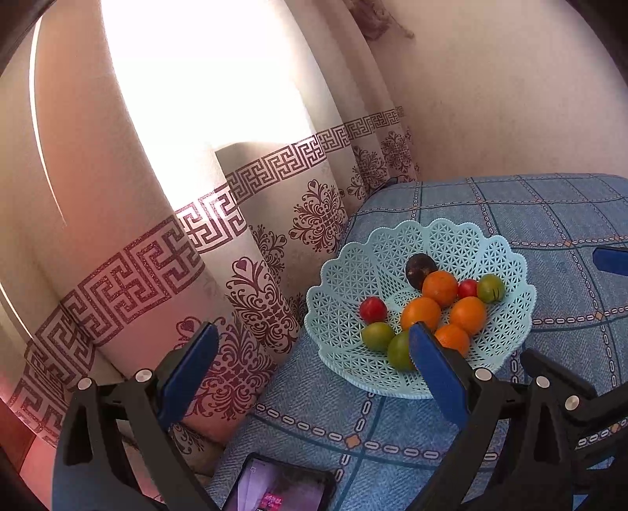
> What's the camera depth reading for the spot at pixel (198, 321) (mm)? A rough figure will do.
170 mm.
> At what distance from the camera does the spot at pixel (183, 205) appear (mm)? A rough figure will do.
195 mm.
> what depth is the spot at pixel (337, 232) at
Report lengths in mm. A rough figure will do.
450 mm.
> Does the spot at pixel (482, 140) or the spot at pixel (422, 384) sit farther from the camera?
The spot at pixel (482, 140).
